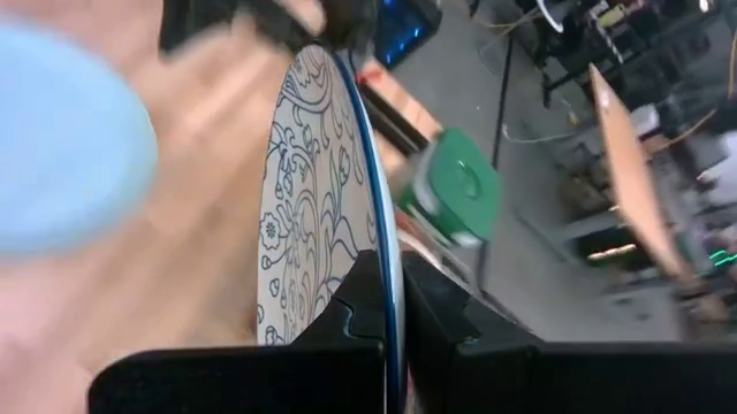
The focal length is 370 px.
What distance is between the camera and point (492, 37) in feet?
13.194

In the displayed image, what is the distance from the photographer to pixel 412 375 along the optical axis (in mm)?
85

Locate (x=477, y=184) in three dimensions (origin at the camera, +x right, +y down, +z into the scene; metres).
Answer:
(0.165, -0.030, 0.562)

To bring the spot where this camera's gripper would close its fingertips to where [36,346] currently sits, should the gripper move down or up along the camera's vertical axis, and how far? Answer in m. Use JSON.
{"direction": "down", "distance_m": 0.111}

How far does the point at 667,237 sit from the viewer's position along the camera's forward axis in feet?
8.360

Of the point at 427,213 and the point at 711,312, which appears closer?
the point at 427,213

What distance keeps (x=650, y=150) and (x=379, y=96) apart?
3.531 meters

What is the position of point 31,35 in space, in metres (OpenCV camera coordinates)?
(-0.390, -0.197, 0.433)

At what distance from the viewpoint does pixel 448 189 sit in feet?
1.672

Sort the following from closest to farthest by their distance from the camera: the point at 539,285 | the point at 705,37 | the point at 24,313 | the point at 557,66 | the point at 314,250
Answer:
the point at 314,250 < the point at 24,313 < the point at 539,285 < the point at 705,37 < the point at 557,66

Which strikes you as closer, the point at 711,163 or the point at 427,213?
the point at 427,213

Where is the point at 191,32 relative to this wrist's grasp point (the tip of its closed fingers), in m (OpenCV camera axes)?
(-0.186, -0.191, 0.265)

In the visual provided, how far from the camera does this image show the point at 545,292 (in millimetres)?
2580

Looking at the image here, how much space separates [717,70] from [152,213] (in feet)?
14.179

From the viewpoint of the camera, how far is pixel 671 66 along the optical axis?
10.815 feet

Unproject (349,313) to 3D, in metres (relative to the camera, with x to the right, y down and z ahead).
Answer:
(-0.003, 0.020, 0.070)

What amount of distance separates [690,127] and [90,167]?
14.168 ft

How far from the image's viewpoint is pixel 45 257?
36.6 centimetres

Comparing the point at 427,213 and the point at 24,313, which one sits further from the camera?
the point at 427,213

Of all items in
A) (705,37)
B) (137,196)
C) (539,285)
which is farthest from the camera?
(705,37)

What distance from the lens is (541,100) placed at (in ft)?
13.529

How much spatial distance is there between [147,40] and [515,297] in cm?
233.5

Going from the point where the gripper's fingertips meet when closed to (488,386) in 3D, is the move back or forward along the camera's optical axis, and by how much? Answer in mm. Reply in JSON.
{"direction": "back", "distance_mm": 63}

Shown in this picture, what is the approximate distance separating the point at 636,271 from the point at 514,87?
2.029 metres

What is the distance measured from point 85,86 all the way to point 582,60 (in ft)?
14.531

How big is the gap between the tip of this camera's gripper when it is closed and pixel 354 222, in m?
0.026

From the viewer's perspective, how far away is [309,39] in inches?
28.72
